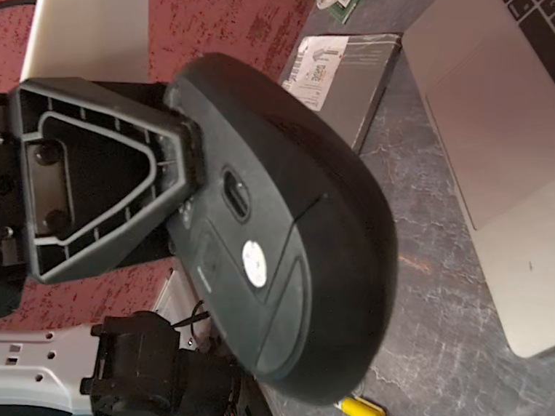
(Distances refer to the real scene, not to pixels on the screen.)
Input: Say how far the spot at (136, 3) is from the spot at (276, 182).
Output: The Euclidean distance from the spot at (136, 3) to the spot at (276, 182) measures 13.5 cm.
Input: Say how far the spot at (462, 25) is from the spot at (401, 176).
Output: The Euclidean distance from the spot at (462, 25) to the spot at (401, 176) measures 13.1 cm.
Input: Say how far the spot at (274, 61) is from the spot at (338, 146).
Output: The Euclidean distance from the spot at (274, 61) to the spot at (338, 146) measures 67.2 cm.
Input: I need to know: is the spot at (401, 176) over 80 cm from the camera? Yes or no?
Output: no
Input: Which is the far one, the spot at (276, 182) or the spot at (462, 25)?
Output: Looking at the spot at (276, 182) and the spot at (462, 25), the one further back is the spot at (462, 25).
Input: Looking at this photo, what's the depth of the spot at (19, 142)?
Output: The spot at (19, 142) sits 17.7 cm from the camera.
Input: In this picture, how far from the camera is the spot at (136, 3)?
Output: From the viewpoint of this photo, the spot at (136, 3) is 20.6 cm away.
